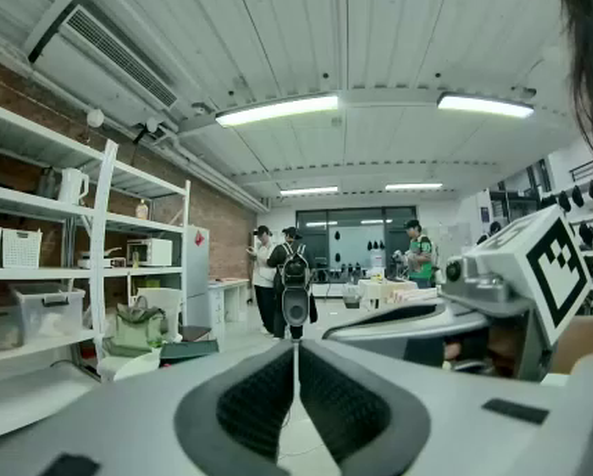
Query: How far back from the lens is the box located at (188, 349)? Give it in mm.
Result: About 753 mm
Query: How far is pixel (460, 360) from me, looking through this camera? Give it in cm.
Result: About 10.4 cm
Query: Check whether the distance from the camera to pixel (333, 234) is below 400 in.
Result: Yes
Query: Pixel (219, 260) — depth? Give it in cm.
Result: About 375.2 cm
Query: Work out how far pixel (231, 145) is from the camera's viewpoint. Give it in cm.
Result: About 304.5 cm
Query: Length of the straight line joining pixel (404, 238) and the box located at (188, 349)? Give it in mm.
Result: About 4959 mm
